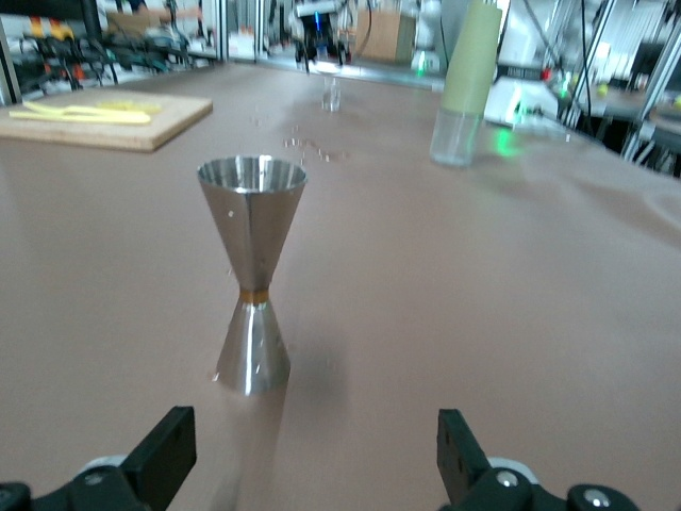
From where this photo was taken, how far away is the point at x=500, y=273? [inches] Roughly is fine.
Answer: Somewhere near 15 in.
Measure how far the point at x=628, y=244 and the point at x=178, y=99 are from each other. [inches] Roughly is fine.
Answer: About 31 in apart.
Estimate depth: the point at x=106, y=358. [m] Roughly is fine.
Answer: It's 0.23 m away.
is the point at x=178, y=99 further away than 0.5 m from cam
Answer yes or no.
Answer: yes
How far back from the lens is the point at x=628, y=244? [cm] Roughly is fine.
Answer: That's 46 cm.
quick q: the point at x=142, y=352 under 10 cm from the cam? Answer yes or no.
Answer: no
